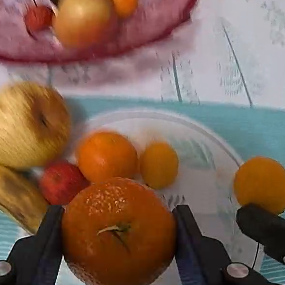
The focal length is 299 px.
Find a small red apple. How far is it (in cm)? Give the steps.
Location: (62, 182)
Opposite edges: (44, 196), (78, 167)
Apparent span = sqrt((78 - 44)**2 + (196 - 167)**2) = 45 px
Real span ~ 3.2 cm
Depth = focal length * real span / apparent span = 299 * 3.2 / 45 = 21.3 cm
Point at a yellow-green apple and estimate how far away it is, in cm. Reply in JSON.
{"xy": [24, 129], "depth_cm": 19.1}
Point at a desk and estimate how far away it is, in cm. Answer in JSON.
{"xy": [261, 37], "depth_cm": 35.0}
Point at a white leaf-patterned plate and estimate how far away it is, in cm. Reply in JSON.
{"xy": [205, 151], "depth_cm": 26.1}
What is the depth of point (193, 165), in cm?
25.4
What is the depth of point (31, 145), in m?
0.196
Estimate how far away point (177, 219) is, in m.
0.109
